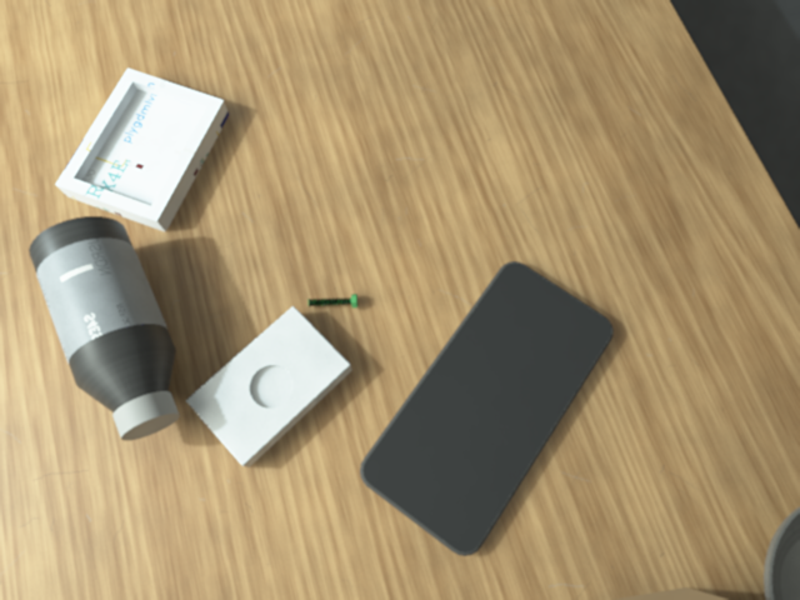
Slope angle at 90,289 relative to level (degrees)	9°
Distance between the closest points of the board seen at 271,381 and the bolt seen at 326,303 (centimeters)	0.8 cm
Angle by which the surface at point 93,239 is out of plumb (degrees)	58°
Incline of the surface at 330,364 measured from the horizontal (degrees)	0°
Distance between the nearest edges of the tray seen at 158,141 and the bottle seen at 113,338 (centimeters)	1.3 cm
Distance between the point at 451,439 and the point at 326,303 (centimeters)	10.8 cm
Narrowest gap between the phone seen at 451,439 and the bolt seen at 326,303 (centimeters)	5.6 cm
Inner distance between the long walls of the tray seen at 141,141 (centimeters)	5.4 cm
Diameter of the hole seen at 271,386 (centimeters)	2.4 cm
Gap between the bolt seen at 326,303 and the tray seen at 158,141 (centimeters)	10.3 cm
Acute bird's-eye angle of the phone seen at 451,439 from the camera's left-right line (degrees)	54°
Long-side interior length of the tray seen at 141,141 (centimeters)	7.7 cm
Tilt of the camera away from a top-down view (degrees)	18°
